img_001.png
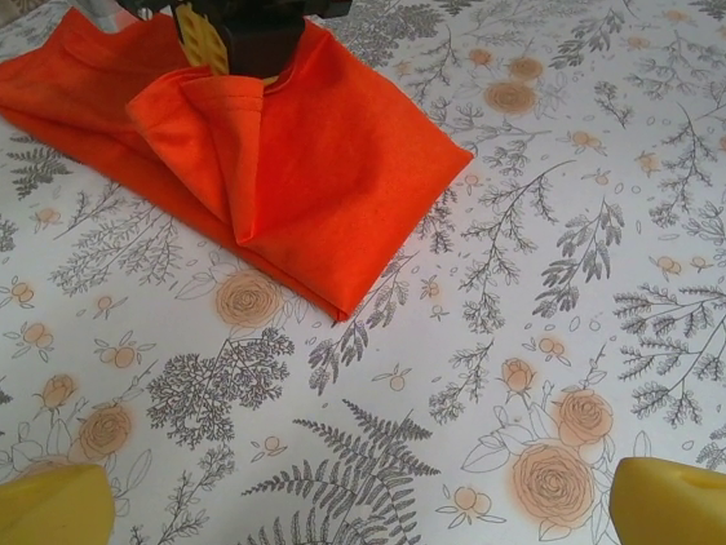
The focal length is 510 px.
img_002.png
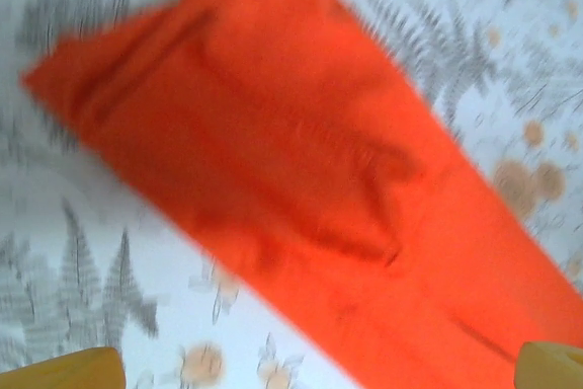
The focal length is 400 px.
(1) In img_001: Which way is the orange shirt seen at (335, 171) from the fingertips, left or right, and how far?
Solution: left 0.013 m
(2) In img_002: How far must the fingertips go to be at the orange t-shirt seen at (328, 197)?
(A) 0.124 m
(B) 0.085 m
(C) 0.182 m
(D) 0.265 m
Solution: A
